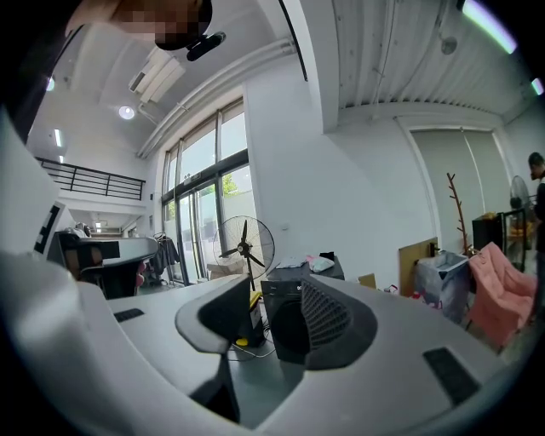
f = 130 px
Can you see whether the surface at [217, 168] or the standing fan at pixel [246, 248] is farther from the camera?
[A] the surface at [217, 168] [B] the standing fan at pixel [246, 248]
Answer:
A
